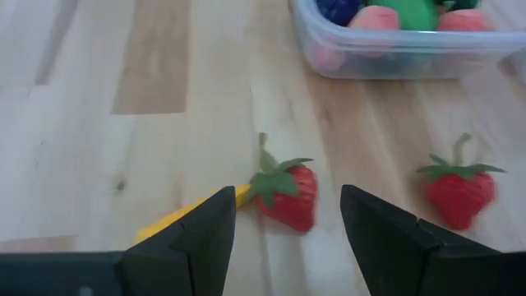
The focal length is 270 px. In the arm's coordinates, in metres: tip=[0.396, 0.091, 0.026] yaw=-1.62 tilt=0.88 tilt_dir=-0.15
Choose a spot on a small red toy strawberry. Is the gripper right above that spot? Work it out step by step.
Small red toy strawberry: at (461, 187)
Going straight down, the gripper lands at: (282, 208)
Gap right in the image ≈ 0.095 m
Gap up in the image ≈ 0.014 m
Image right, in the arm's axes = (cos(yaw), sin(yaw)) = (cos(-1.62), sin(-1.62)) = (-0.049, -0.999)
Image up, in the arm's axes = (-sin(yaw), cos(yaw)) = (0.999, -0.049)
Move = gap right × image right + gap up × image up = 0.095 × (-0.049, -0.999) + 0.014 × (0.999, -0.049) = (0.009, -0.096) m
New position = tip + move = (0.396, 0.091) + (0.009, -0.096) = (0.405, -0.005) m
Length of the move = √(0.009² + (-0.096)²) = 0.096 m
Lined up (within 0.02 m)? 0.096 ≥ 0.02, so no
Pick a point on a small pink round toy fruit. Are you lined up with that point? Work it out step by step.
Small pink round toy fruit: at (464, 20)
Going straight down, the gripper lands at: (282, 208)
Gap right in the image ≈ 0.119 m
Gap up in the image ≈ 0.121 m
Image right, in the arm's axes = (cos(yaw), sin(yaw)) = (cos(-1.62), sin(-1.62)) = (-0.049, -0.999)
Image up, in the arm's axes = (-sin(yaw), cos(yaw)) = (0.999, -0.049)
Move = gap right × image right + gap up × image up = 0.119 × (-0.049, -0.999) + 0.121 × (0.999, -0.049) = (0.115, -0.125) m
New position = tip + move = (0.396, 0.091) + (0.115, -0.125) = (0.511, -0.034) m
Length of the move = √(0.115² + (-0.125)²) = 0.170 m
Lined up (within 0.02 m)? 0.170 ≥ 0.02, so no
